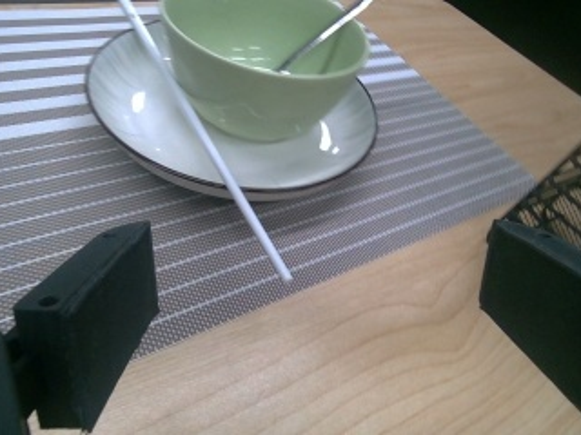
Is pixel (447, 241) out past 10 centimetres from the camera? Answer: Yes.
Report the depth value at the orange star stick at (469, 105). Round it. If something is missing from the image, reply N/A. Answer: N/A
